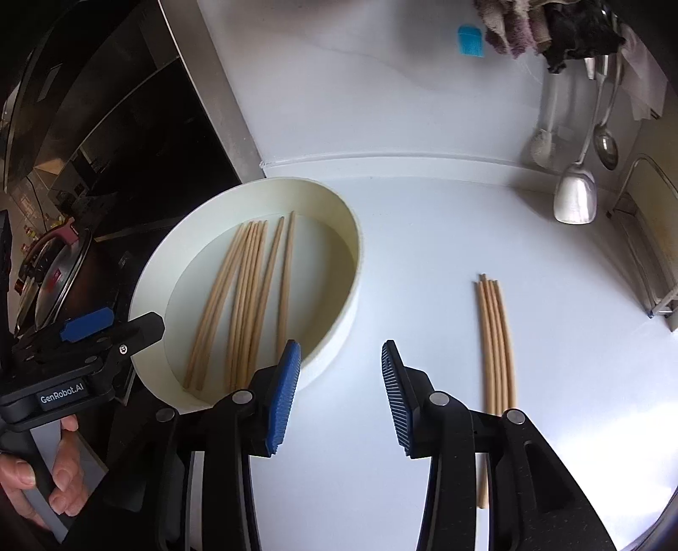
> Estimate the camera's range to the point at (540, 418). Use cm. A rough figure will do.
17 cm
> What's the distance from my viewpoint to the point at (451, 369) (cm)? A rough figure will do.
22 cm
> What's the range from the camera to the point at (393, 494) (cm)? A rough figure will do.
17 cm
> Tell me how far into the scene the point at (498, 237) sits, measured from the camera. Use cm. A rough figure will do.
29 cm
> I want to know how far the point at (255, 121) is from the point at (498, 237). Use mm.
409 mm
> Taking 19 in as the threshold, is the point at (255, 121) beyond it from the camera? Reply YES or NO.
NO
